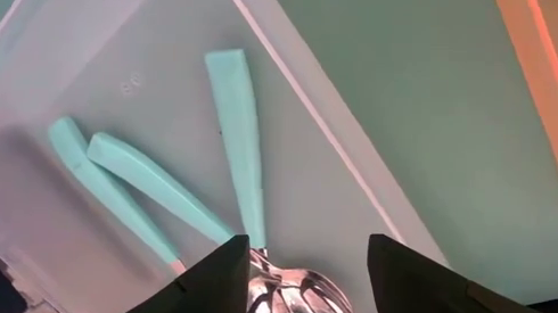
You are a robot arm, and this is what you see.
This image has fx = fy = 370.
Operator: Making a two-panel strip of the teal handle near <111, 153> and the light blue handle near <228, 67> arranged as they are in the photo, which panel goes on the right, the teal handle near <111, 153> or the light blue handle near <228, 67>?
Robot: the light blue handle
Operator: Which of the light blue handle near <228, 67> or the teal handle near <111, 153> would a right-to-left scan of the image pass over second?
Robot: the teal handle
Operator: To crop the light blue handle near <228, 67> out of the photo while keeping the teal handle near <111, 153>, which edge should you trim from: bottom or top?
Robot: top
